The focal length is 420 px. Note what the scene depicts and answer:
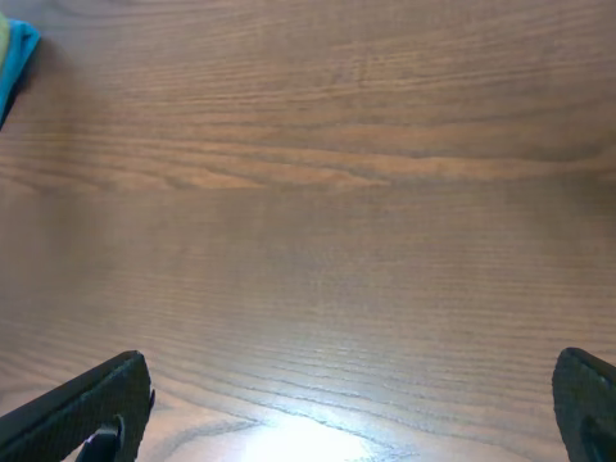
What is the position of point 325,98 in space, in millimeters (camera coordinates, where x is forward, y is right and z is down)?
(348, 15, -111)

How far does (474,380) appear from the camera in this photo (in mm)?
255

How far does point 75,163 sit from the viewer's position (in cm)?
44.9

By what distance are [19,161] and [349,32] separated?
38.7 cm

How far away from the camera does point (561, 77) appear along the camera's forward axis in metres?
0.275

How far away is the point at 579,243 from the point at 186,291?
0.297m

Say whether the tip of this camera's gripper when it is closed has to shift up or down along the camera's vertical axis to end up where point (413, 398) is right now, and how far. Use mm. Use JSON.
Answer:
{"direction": "down", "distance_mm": 75}

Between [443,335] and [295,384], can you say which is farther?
[295,384]

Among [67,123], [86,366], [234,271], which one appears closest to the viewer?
[234,271]

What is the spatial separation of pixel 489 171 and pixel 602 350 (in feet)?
0.435

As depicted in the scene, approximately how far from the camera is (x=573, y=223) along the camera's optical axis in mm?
252

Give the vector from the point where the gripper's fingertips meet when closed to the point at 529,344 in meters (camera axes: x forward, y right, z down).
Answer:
(0.153, 0.129, 0.036)

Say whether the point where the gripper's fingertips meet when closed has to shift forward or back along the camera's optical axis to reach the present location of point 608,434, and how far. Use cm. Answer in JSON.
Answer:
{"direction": "back", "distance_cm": 2.6}

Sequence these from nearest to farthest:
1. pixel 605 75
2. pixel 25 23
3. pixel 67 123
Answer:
pixel 605 75, pixel 67 123, pixel 25 23

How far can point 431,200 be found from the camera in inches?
11.53

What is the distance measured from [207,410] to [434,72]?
31.3 cm

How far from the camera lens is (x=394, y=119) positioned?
12.55 inches

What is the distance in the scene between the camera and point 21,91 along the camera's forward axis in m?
0.514

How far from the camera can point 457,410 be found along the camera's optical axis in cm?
25.5

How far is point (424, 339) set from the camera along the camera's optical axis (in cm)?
27.3

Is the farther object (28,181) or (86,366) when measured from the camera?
(28,181)

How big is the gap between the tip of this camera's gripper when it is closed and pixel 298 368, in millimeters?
220

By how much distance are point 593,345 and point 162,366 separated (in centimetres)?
31.4

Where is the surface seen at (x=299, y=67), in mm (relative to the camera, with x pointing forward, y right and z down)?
(366, -7, -143)

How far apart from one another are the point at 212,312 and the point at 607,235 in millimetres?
289

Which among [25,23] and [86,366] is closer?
[86,366]

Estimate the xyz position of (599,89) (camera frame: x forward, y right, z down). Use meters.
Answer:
(0.264, 0.198, -0.096)
